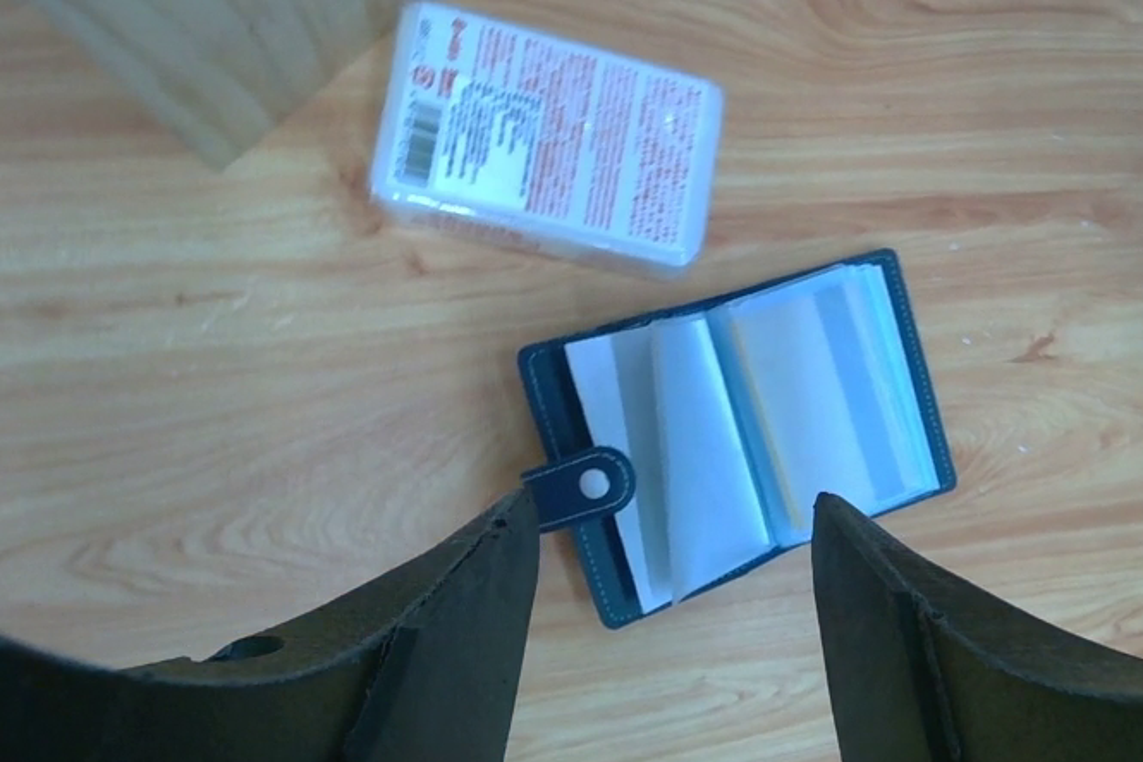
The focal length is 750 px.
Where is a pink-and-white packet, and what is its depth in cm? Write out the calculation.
Location: (549, 138)
Edges: (386, 102), (712, 177)
Apparent size = √((712 − 386)² + (177 − 102)²) = 335 px
True size ≈ 10.9 cm
Distance = focal length × true size / apparent size = 750 × 10.9 / 335 = 24.4 cm
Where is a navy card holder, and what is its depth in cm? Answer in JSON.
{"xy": [746, 432], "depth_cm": 27.8}
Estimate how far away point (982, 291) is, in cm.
31.8
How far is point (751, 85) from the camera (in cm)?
29.4
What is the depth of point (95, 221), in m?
0.239
